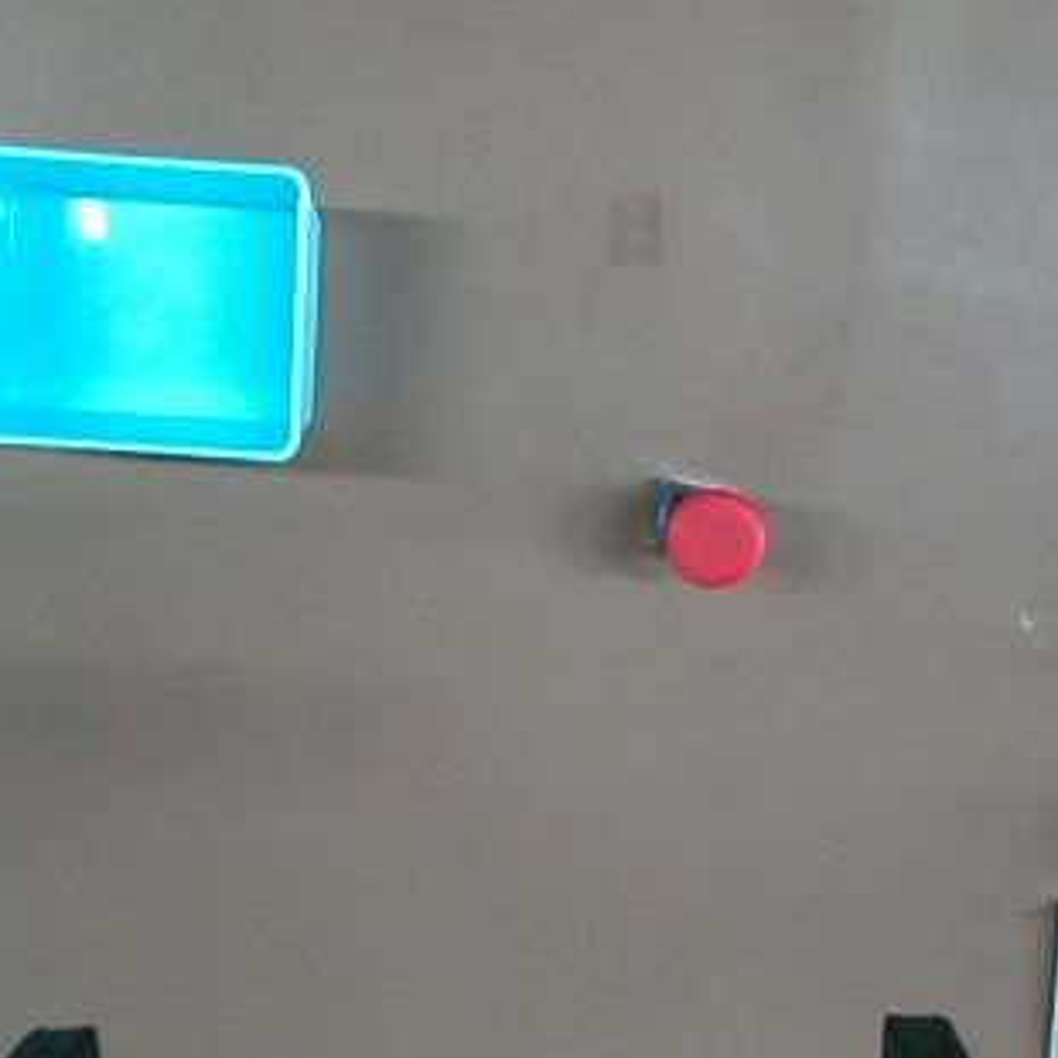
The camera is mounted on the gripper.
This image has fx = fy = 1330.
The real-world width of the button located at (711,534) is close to 45 mm.
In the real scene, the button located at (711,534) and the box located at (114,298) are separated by 271 mm, point to point.
